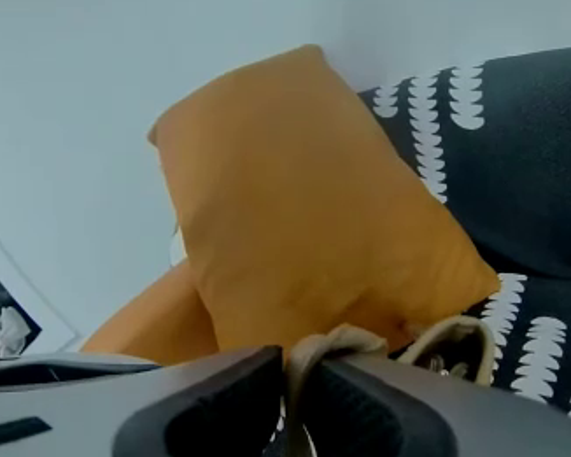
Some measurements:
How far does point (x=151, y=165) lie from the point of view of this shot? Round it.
From the lens, point (x=151, y=165) is about 105 centimeters away.
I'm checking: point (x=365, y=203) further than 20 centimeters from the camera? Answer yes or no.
Yes
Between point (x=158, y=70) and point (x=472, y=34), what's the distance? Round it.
Between point (x=158, y=70) and point (x=472, y=34), the distance is 105 centimeters.
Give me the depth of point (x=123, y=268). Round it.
In camera coordinates, point (x=123, y=268) has a depth of 115 centimeters.
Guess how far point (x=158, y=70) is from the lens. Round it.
Along the camera's viewing axis, point (x=158, y=70) is 89 centimeters out.
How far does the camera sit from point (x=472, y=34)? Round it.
The camera is separated from point (x=472, y=34) by 28 centimeters.
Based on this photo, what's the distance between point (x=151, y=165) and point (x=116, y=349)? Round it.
distance from point (x=151, y=165) to point (x=116, y=349) is roughly 88 centimeters
